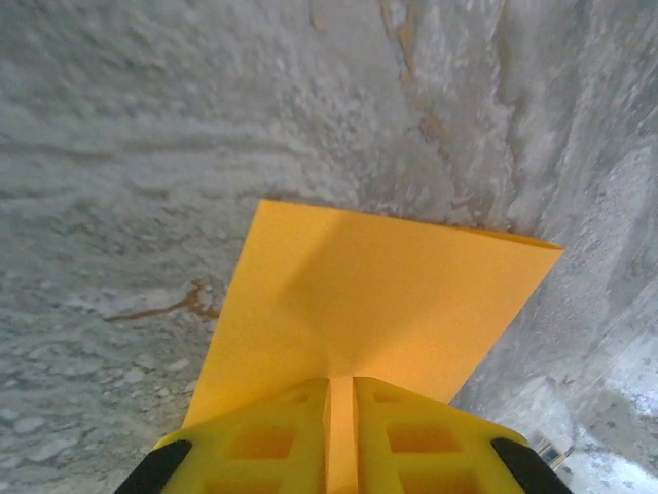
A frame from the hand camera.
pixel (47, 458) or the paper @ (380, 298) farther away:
The paper @ (380, 298).
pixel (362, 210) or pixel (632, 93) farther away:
Pixel (632, 93).
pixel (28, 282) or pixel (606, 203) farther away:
Pixel (606, 203).
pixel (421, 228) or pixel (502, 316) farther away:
Pixel (502, 316).
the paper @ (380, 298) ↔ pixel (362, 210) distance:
2 cm.
